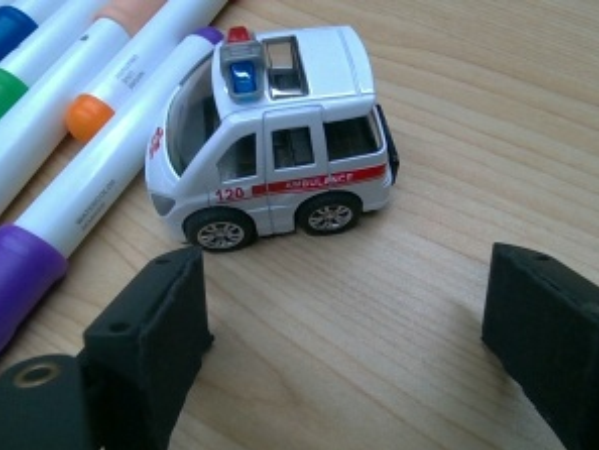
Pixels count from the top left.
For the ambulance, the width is 5.5 centimeters.
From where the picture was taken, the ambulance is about 8.8 centimeters away.
